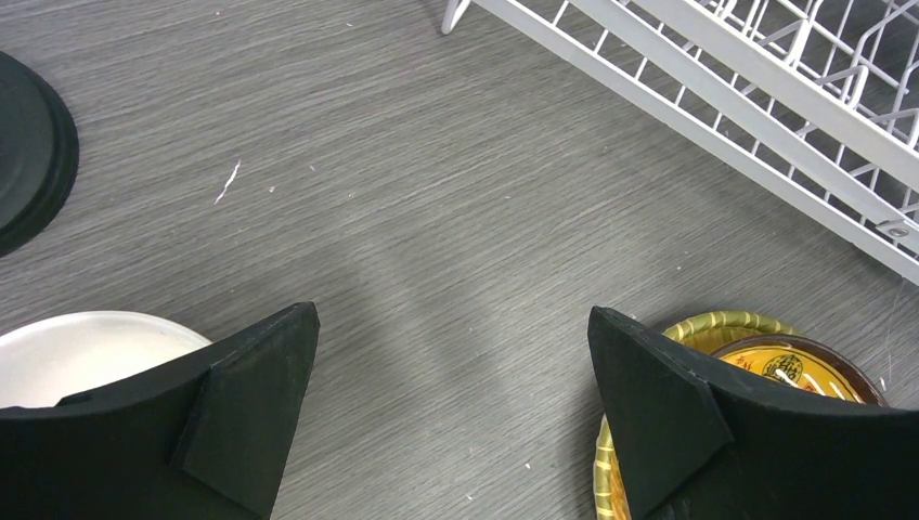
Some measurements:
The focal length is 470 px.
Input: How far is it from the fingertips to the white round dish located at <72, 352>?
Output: Close to 5.6 inches.
